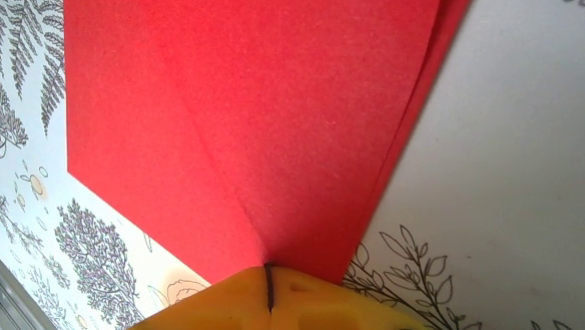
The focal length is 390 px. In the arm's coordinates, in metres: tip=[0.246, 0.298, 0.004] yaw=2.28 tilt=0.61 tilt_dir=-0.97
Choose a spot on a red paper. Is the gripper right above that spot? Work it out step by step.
Red paper: pixel (282, 11)
Going straight down, the gripper lands at: (273, 284)
Gap right in the picture ≈ 0.004 m
Gap up in the picture ≈ 0.063 m
Picture right, in the arm's axes = (cos(yaw), sin(yaw)) = (cos(2.28), sin(2.28)) = (-0.651, 0.759)
Picture up, in the arm's axes = (-sin(yaw), cos(yaw)) = (-0.759, -0.651)
Move = gap right · picture right + gap up · picture up = 0.004 · (-0.651, 0.759) + 0.063 · (-0.759, -0.651) = (-0.050, -0.038) m
New position = tip + move = (0.246, 0.298) + (-0.050, -0.038) = (0.196, 0.260) m
Length of the move = √((-0.050)² + (-0.038)²) = 0.063 m
Lined up (within 0.02 m)? 0.063 ≥ 0.02, so no
